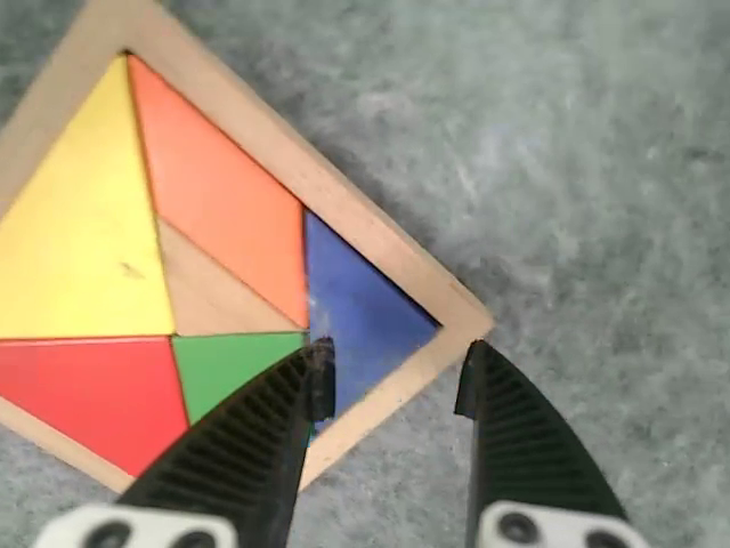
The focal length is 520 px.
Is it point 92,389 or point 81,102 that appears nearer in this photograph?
point 81,102

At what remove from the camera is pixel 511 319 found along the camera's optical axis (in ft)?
0.52

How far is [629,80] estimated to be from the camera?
13.5cm

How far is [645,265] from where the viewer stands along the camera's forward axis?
152mm

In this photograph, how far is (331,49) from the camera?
0.13 meters

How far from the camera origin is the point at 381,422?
17.5 centimetres

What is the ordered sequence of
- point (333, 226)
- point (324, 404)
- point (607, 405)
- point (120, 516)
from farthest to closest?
point (607, 405) → point (333, 226) → point (324, 404) → point (120, 516)

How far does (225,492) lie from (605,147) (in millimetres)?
125

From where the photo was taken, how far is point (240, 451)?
0.09 m

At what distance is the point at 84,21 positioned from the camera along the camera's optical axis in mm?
117

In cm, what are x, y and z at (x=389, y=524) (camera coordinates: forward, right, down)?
(19.2, 1.1, 9.5)

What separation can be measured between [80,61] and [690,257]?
170 mm

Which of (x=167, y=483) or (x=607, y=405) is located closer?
(x=167, y=483)

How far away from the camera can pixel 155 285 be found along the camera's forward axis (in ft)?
0.46

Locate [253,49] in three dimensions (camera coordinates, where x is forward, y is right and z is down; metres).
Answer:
(0.130, -0.027, -0.055)

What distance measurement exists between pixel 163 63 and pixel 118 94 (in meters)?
0.01

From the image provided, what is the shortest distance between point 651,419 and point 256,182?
0.15 m

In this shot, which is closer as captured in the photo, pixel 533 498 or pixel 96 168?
pixel 533 498

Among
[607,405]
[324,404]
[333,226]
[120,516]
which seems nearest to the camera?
[120,516]

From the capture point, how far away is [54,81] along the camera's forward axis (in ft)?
0.40

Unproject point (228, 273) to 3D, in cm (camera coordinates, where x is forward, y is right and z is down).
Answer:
(14.0, -3.5, 0.1)

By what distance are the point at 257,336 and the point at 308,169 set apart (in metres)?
0.05

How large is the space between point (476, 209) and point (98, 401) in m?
0.12
